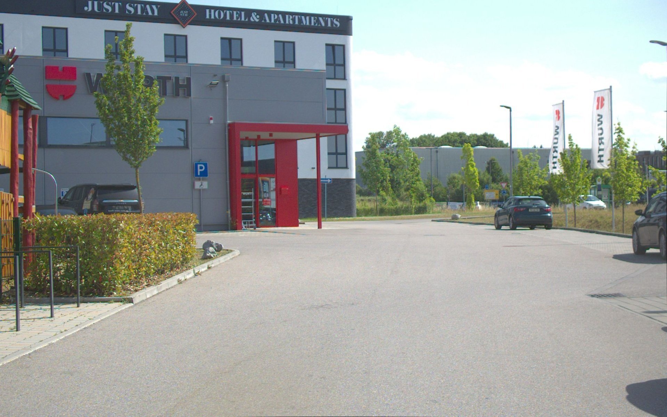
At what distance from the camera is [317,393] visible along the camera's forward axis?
29.0 ft

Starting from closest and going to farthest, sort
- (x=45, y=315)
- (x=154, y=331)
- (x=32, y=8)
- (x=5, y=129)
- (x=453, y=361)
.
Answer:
(x=453, y=361)
(x=154, y=331)
(x=45, y=315)
(x=5, y=129)
(x=32, y=8)

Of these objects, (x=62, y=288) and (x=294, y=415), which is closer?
(x=294, y=415)

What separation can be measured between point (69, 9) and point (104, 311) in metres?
63.8

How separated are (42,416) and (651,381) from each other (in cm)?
480

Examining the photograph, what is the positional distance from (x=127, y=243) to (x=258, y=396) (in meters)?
7.97

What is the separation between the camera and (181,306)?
51.6ft

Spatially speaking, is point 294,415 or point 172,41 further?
point 172,41

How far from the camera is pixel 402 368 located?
10.2 meters

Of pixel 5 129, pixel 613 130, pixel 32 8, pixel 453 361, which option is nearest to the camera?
pixel 453 361

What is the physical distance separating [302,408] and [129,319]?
633cm

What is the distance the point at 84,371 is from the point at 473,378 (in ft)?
10.5

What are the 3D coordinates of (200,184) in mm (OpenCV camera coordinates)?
(-5267, -786, 47872)

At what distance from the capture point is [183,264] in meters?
21.5

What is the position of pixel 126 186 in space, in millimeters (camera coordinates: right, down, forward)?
(-6889, -595, 40138)

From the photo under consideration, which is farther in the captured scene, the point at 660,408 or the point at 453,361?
the point at 453,361

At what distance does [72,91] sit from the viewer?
45.2 meters

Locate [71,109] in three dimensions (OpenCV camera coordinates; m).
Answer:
(-9.87, -3.57, 45.30)

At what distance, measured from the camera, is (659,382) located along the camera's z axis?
943 cm

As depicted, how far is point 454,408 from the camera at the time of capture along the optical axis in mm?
8336

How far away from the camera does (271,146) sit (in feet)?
177

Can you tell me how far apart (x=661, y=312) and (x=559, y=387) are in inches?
246

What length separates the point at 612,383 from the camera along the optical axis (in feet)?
30.9
